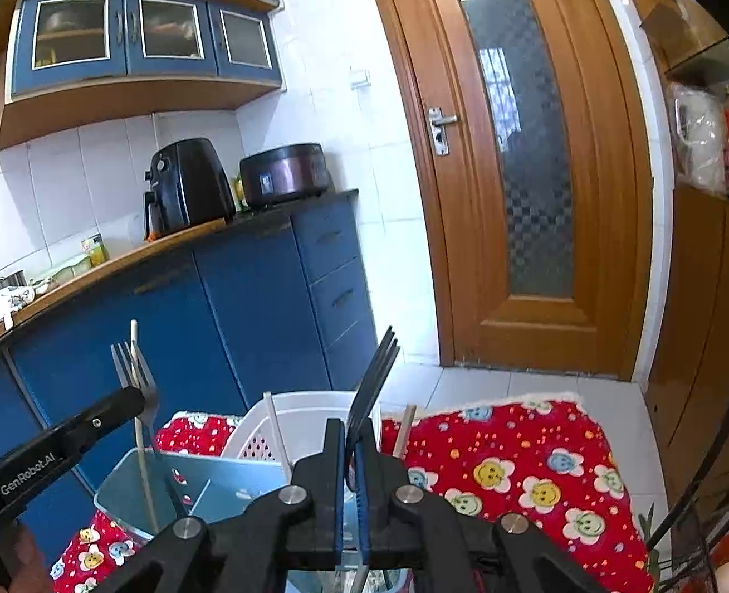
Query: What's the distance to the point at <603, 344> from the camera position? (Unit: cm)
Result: 109.2 cm
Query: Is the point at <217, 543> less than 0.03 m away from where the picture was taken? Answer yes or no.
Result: no
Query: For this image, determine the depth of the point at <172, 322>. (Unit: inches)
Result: 25.5 in
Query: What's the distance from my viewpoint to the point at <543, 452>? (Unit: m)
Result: 0.276 m
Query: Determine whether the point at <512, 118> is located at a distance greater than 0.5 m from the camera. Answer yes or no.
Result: yes
